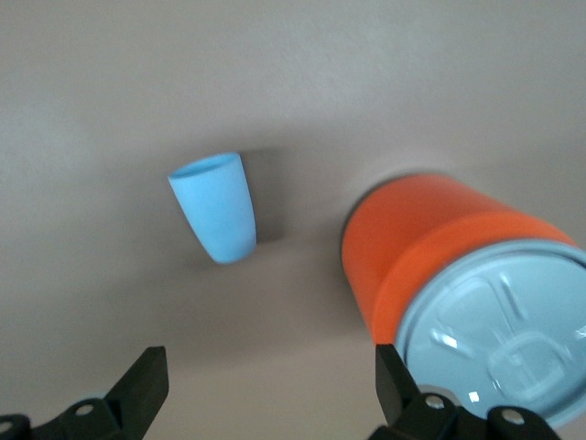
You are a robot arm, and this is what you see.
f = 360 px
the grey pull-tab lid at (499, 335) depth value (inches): 9.7
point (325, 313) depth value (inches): 18.7
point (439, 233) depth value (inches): 10.3
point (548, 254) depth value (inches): 9.1
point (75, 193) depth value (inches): 16.4
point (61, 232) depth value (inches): 17.0
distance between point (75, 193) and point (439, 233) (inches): 15.8
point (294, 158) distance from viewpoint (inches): 16.2
